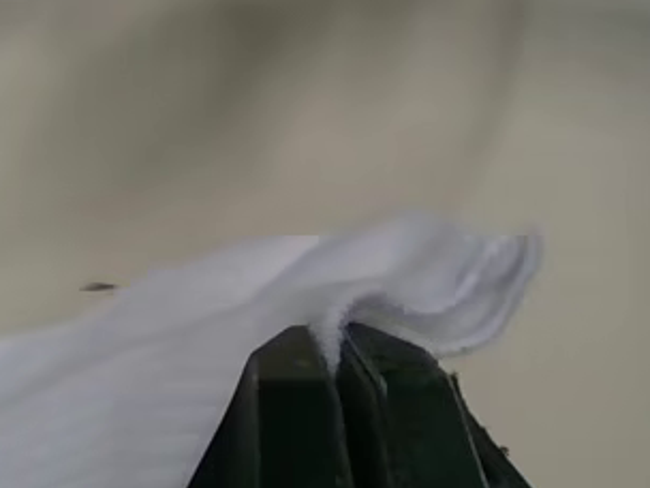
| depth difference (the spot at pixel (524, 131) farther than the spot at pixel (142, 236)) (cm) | 5.3 |
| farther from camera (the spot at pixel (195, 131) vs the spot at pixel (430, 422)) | spot at pixel (195, 131) |
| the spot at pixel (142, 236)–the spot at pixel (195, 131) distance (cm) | 4.4 |
